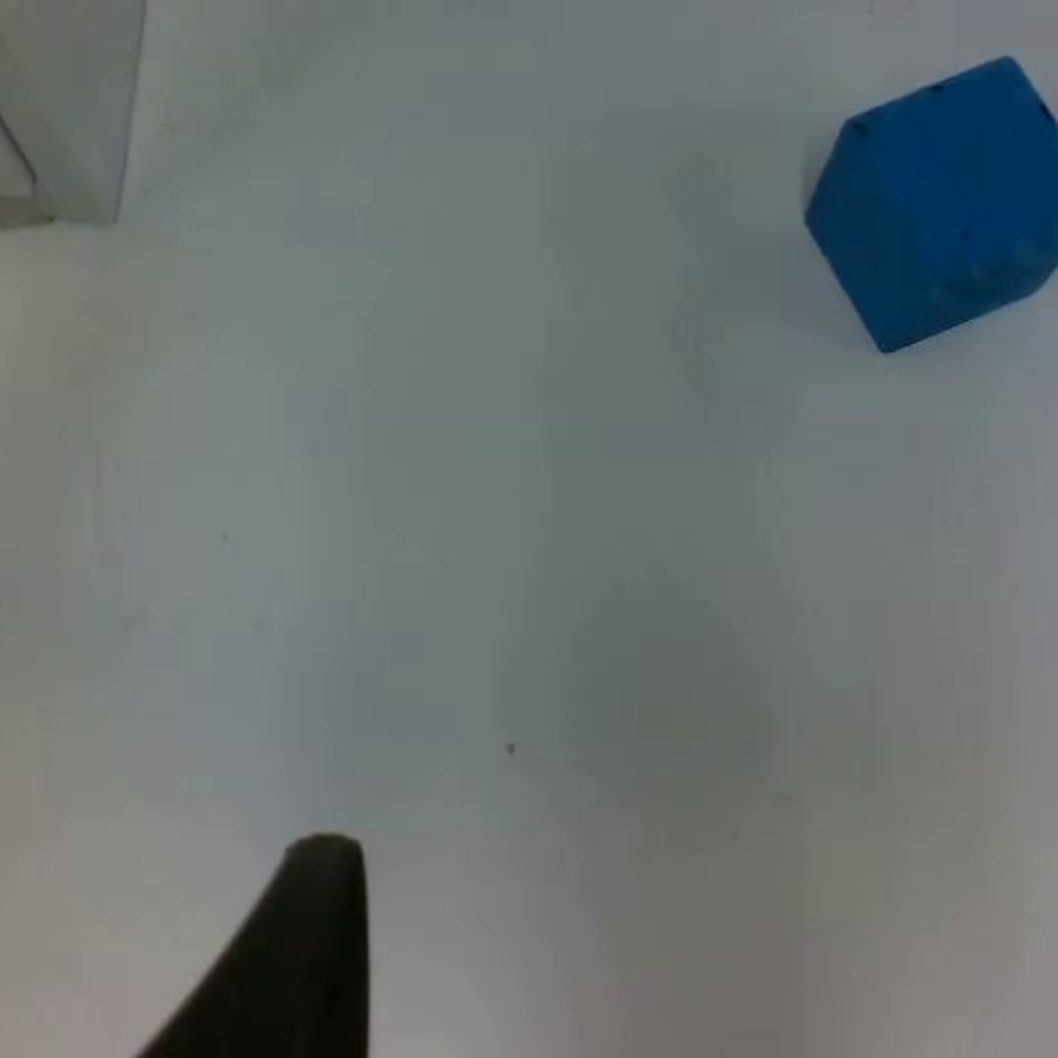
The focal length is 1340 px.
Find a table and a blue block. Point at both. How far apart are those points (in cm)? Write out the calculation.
Table: at (448, 574), depth ≈ 37.6 cm
Blue block: at (955, 203), depth ≈ 34.5 cm
Difference in the image plane ≈ 15.9 cm
Depth difference = 37.6 - 34.5 = 3.1 cm
Total distance = √(difference in the image plane² + depth difference²) = √(15.9² + 3.1²) = 16.2 cm
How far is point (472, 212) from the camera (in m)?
0.410
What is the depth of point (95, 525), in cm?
38.8
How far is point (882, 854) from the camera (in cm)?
34.8
